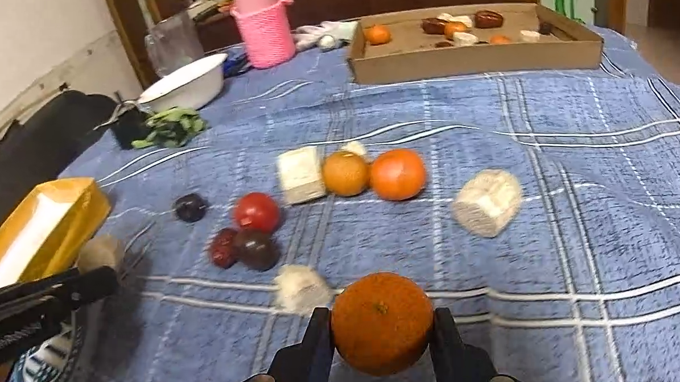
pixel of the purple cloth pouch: Purple cloth pouch not found.
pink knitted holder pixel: (x=262, y=30)
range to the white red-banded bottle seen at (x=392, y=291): White red-banded bottle not visible.
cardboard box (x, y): (x=471, y=61)
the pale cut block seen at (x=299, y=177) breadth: 3 centimeters.
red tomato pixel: (x=257, y=212)
